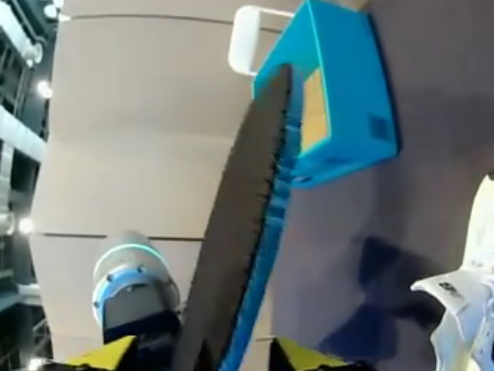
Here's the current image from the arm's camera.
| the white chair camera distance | 159cm. |
